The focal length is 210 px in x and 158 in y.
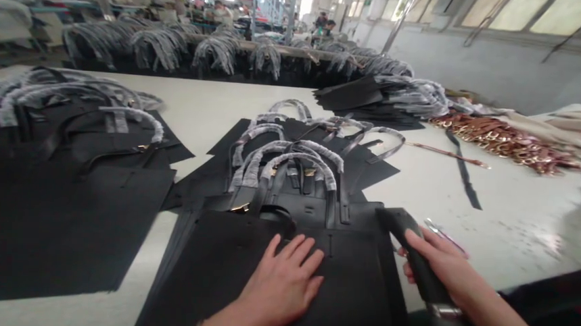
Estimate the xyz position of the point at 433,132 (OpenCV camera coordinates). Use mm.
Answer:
(637, -180, 900)

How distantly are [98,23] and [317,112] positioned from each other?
4.713ft

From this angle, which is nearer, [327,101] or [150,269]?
[150,269]

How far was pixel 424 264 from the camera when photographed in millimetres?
317

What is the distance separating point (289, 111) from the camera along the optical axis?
2.919 ft

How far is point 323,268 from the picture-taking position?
1.272 feet

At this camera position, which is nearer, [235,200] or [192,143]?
[235,200]

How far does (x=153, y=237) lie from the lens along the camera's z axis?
405 millimetres

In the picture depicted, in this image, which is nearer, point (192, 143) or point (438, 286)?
point (438, 286)

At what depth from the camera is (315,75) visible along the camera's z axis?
1.669m

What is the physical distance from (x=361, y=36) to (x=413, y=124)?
6.302m

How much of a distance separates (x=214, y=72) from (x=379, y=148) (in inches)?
42.79

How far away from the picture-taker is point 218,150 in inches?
25.02

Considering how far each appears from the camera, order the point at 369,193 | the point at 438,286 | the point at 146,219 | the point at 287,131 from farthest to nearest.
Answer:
1. the point at 287,131
2. the point at 369,193
3. the point at 146,219
4. the point at 438,286

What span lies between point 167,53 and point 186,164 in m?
1.029

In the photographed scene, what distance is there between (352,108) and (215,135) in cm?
61.3

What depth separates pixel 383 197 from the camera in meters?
0.544

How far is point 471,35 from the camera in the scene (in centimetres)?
278.8

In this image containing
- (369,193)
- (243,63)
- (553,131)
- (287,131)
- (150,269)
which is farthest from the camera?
(243,63)

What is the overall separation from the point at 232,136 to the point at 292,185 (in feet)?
1.040

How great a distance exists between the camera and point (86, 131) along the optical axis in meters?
0.527

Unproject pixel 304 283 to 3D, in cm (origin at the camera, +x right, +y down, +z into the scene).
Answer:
(2.2, 23.0, 33.7)

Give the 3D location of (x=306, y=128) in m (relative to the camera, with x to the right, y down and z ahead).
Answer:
(0.058, -0.160, 0.721)
